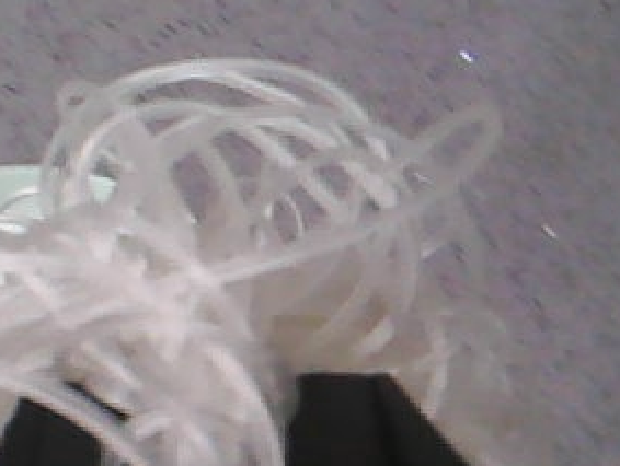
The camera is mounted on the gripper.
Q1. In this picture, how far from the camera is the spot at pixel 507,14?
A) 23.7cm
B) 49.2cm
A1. B)

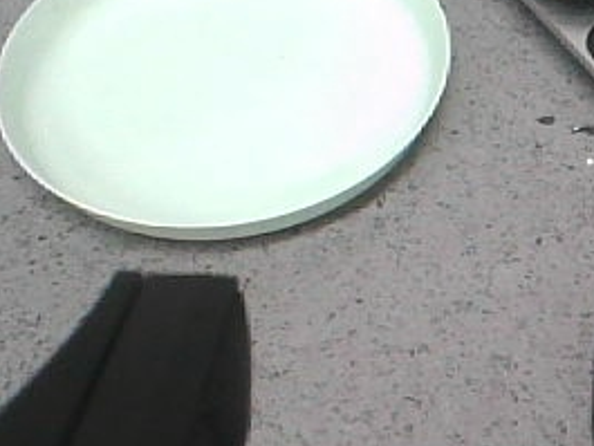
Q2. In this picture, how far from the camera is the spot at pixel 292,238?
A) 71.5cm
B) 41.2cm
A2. B)

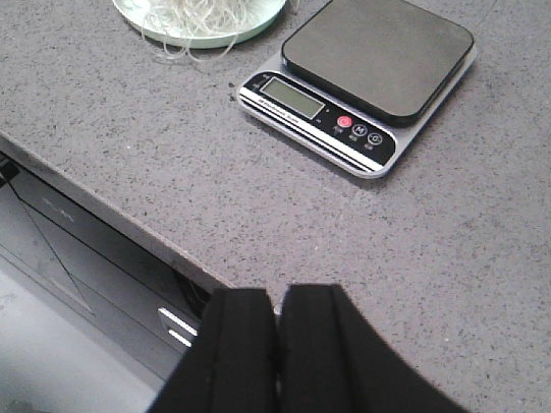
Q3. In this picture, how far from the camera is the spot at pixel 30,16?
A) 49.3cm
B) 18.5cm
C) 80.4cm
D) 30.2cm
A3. A)

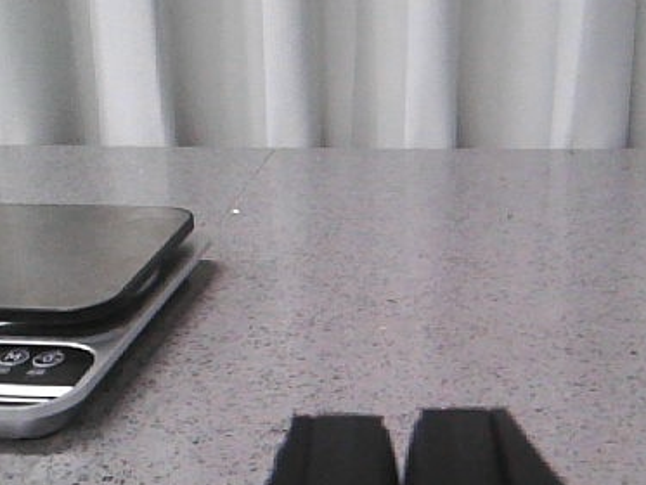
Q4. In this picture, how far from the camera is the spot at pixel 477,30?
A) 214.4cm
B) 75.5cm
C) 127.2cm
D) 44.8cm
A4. B)

